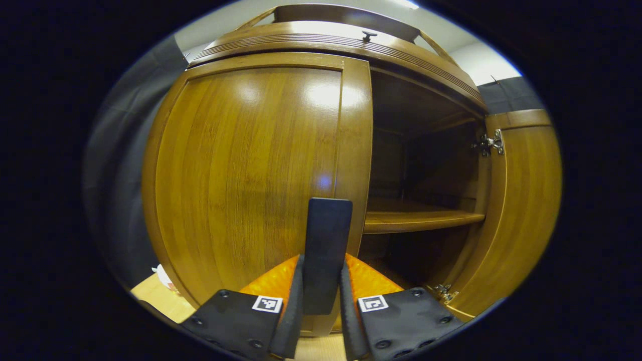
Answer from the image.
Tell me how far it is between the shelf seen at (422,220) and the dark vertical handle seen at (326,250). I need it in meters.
About 0.137 meters.
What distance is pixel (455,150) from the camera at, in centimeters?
It's about 26.7 centimeters away.
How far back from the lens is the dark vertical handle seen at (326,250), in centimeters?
Maybe 10.6 centimeters.
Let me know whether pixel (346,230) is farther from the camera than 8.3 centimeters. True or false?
True.
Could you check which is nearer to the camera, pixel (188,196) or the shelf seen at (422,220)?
Looks like pixel (188,196).
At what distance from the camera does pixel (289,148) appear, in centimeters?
It's 13.4 centimeters away.
